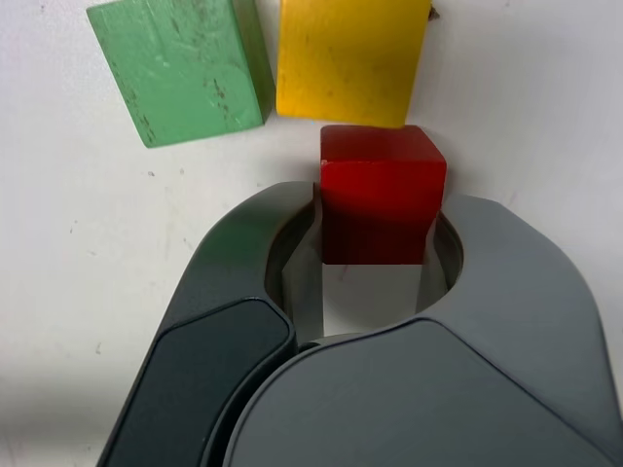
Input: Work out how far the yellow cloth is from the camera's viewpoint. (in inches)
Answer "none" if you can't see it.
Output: none
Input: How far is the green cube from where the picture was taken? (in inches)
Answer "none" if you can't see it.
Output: 4.3
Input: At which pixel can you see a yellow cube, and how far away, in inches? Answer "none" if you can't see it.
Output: (350, 58), 4.3 inches
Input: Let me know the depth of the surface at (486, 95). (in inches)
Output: 5.8
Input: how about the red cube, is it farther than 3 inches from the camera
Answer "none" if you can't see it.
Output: Yes
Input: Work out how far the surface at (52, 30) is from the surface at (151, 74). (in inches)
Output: 2.5
